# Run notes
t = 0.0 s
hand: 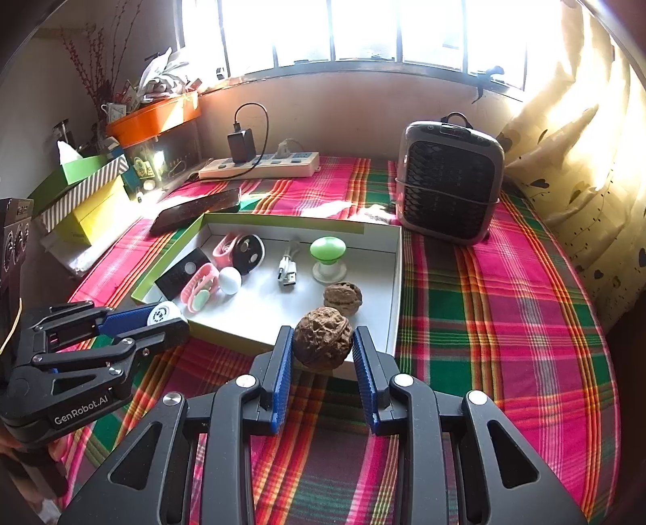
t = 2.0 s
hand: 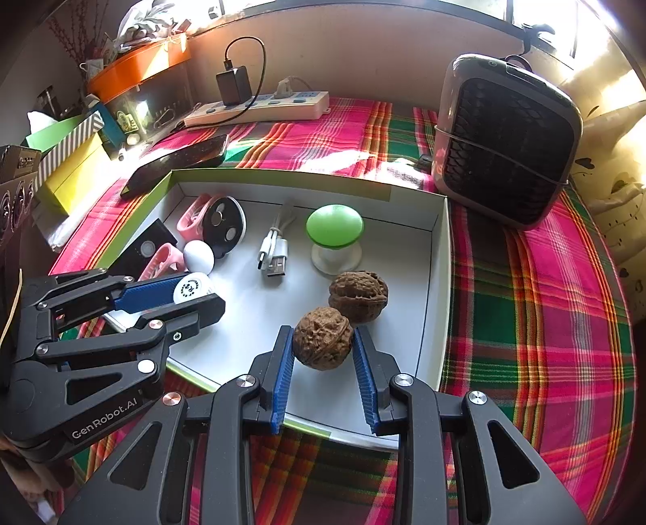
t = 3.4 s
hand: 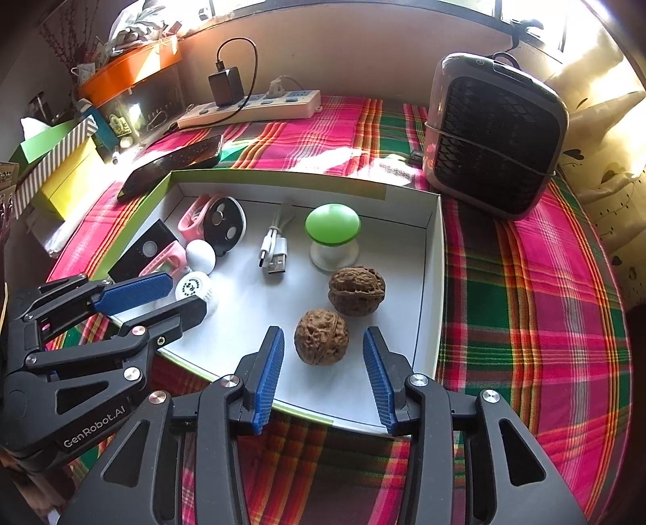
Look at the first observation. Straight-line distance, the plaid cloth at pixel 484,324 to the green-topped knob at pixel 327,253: 158 mm.
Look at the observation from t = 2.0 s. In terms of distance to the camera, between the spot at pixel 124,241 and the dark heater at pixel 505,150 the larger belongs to the spot at pixel 124,241.
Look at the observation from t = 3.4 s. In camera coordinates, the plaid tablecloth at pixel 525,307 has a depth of 136 mm.
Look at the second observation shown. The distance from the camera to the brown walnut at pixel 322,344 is 104 mm.
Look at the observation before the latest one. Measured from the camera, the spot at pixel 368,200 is 166 mm away.
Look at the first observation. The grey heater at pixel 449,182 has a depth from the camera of 216 mm.
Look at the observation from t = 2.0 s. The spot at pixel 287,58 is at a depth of 347 mm.
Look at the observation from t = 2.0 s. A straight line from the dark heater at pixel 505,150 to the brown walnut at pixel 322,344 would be 175 mm long.
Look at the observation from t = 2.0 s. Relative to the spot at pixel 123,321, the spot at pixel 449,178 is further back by 27 mm.
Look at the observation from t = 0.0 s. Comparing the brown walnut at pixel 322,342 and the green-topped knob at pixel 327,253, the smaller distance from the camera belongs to the brown walnut.
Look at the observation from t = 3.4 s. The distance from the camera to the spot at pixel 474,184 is 167 mm.
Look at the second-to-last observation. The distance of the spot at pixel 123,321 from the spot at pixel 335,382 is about 159 mm.
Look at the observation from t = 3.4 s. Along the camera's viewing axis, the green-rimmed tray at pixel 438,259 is 128 mm out.
